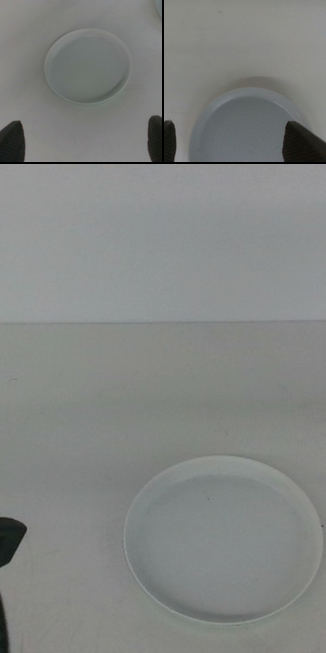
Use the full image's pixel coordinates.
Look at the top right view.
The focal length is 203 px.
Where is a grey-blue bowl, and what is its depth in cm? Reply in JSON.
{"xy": [249, 123], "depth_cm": 31.4}
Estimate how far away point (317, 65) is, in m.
0.326
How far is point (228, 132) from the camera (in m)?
0.315
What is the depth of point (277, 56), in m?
0.334
